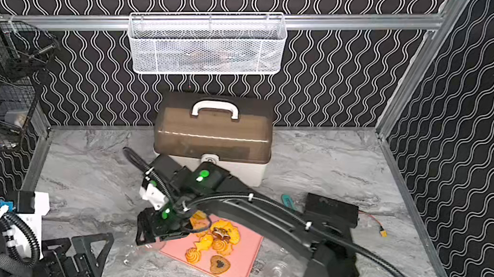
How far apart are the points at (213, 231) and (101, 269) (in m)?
0.50
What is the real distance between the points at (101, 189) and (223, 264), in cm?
43.0
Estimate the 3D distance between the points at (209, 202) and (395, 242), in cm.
66.4
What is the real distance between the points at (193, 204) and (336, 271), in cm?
23.5
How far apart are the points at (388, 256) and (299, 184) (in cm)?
30.4
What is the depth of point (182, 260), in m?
0.92
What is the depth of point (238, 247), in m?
0.94
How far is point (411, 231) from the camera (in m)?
0.98
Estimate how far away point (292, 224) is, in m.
0.54
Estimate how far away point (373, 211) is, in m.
1.02
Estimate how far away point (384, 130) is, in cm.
124.2
